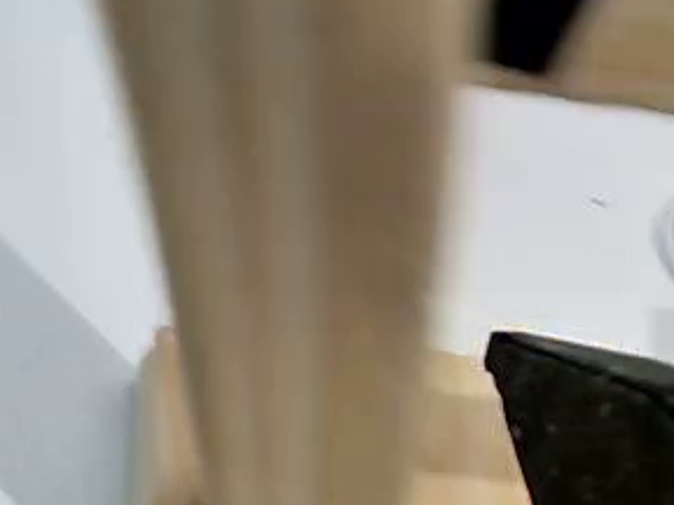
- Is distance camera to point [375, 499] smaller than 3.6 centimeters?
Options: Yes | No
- No
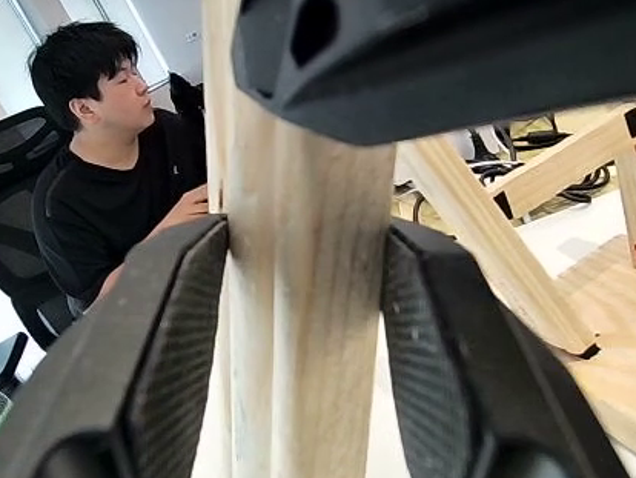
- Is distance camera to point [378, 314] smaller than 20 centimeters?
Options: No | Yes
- Yes
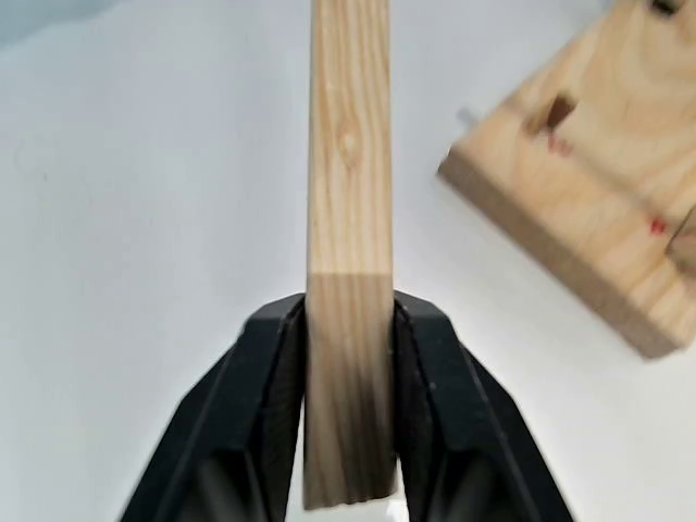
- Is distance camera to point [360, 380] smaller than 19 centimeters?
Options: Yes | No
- Yes
